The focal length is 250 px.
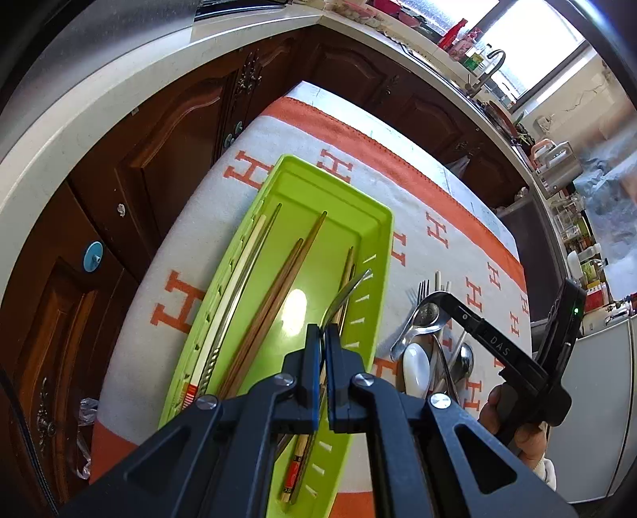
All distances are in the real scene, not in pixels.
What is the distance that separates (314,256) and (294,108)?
0.779 feet

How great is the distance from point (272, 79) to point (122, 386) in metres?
0.735

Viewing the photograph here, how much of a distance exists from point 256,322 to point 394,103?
86.8 centimetres

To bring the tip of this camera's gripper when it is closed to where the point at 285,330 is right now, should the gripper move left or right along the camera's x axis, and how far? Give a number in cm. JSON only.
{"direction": "left", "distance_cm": 2.4}

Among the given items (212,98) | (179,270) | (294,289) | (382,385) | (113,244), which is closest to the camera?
(382,385)

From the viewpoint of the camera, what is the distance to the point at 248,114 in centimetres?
51.5

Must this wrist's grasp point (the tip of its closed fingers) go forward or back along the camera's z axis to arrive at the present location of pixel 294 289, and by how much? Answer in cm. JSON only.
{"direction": "forward", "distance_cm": 7.3}

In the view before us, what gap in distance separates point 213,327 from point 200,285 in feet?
0.118

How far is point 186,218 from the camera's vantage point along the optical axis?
0.186 meters

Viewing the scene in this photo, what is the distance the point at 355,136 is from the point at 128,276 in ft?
1.355

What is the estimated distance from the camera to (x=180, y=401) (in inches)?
4.80

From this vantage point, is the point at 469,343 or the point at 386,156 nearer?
the point at 469,343

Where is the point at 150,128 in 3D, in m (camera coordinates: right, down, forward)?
(-0.193, -0.164, 0.197)

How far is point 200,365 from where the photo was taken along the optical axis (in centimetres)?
14.7

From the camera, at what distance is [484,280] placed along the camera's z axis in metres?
0.348

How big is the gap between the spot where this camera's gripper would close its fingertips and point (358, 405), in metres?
0.062

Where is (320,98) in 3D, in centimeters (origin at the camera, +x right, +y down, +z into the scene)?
(0.6, -29.8, 34.9)

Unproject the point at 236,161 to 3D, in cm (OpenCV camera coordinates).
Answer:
(-8.4, -11.3, 22.7)

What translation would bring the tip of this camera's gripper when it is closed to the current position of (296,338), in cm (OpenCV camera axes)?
(-1.6, 1.9, 5.8)

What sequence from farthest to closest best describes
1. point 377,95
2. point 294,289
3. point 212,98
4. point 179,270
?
point 377,95 → point 212,98 → point 294,289 → point 179,270

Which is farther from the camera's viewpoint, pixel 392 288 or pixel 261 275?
pixel 392 288

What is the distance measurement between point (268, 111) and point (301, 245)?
209 mm

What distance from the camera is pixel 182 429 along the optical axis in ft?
0.172

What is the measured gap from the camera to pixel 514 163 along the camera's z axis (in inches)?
27.76

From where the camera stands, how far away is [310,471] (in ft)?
0.455

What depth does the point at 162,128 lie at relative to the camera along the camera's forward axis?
231 millimetres

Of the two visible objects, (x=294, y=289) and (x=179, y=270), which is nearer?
(x=179, y=270)
